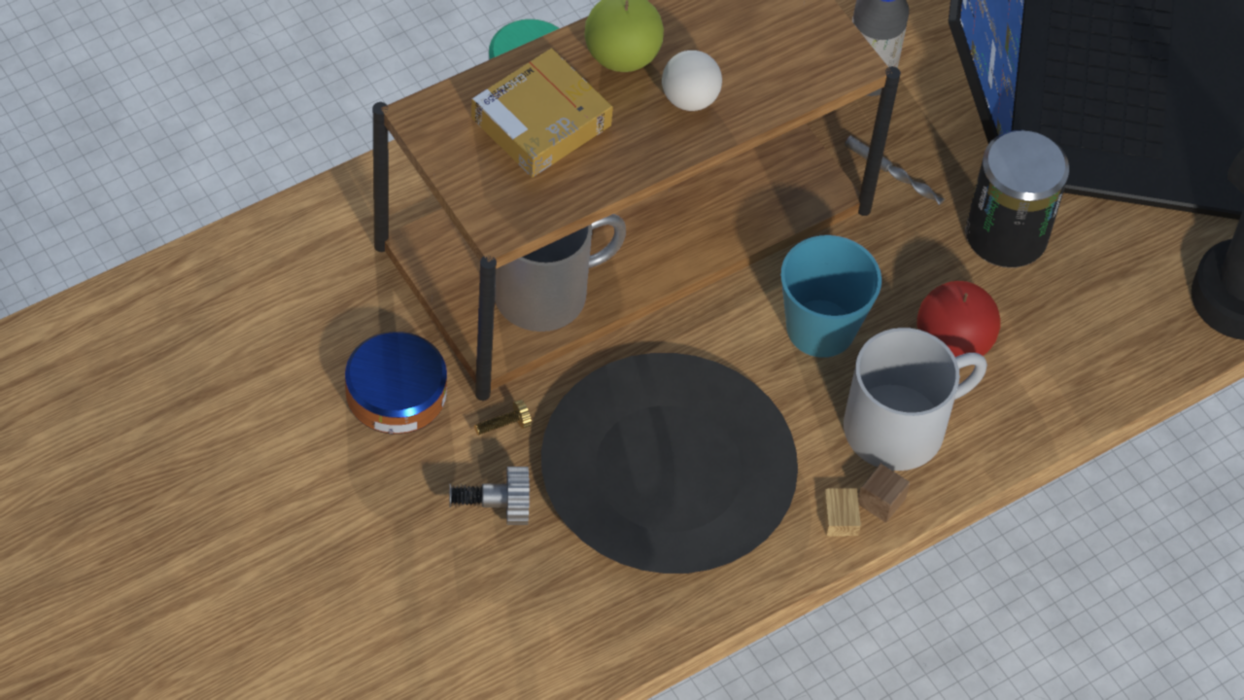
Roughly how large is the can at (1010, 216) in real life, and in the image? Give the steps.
Real size: about 12.4 cm
Opposite edges: (997, 265), (1035, 133)
Size in the image = sqrt((1035 - 997)^2 + (265 - 133)^2) = 137 px
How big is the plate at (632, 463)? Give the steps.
Real size: about 21.3 cm
Opposite edges: (541, 463), (797, 463)
Size in the image = 797 - 541 = 256 px
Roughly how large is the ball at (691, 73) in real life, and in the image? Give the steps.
Real size: about 4.8 cm
Opposite edges: (691, 51), (691, 110)
Size in the image = 110 - 51 = 59 px
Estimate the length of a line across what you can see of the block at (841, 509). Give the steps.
Real size: about 4.0 cm
Opposite edges: (839, 489), (844, 535)
Size in the image = sqrt((844 - 839)^2 + (535 - 489)^2) = 46 px
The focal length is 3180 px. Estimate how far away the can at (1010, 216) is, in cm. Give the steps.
Depth = focal length * real size / size in the image = 3180 * 12.4 / 137 = 287.8 cm
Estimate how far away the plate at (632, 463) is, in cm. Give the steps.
Depth = focal length * real size / size in the image = 3180 * 21.3 / 256 = 264.6 cm
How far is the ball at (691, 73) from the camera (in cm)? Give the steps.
Depth = focal length * real size / size in the image = 3180 * 4.8 / 59 = 258.7 cm
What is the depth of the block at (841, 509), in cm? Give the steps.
Depth = focal length * real size / size in the image = 3180 * 4.0 / 46 = 276.5 cm
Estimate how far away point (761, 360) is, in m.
2.717
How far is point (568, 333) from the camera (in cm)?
270.2
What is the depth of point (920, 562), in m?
3.460
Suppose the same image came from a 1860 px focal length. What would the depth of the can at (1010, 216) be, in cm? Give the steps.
Depth = focal length * real size / size in the image = 1860 * 12.4 / 137 = 168.4 cm
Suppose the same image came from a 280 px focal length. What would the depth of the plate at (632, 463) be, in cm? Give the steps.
Depth = focal length * real size / size in the image = 280 * 21.3 / 256 = 23.3 cm
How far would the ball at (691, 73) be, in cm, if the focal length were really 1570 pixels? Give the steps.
Depth = focal length * real size / size in the image = 1570 * 4.8 / 59 = 127.7 cm
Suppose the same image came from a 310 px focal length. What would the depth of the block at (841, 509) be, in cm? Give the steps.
Depth = focal length * real size / size in the image = 310 * 4.0 / 46 = 27.0 cm
